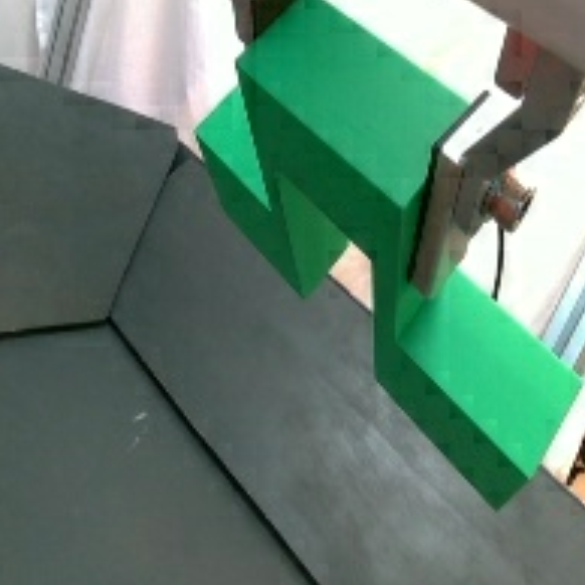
Work out how far the spot at pixel <206, 496> is from the camera's viewpoint. Report lengths in meters. roughly 0.433 m
How far does the camera sit from the spot at pixel <529, 357>? Report lengths in meters. roughly 0.148 m
Give the depth of the spot at pixel <287, 10> relative to the camera. Report lengths in meters. roughly 0.141 m
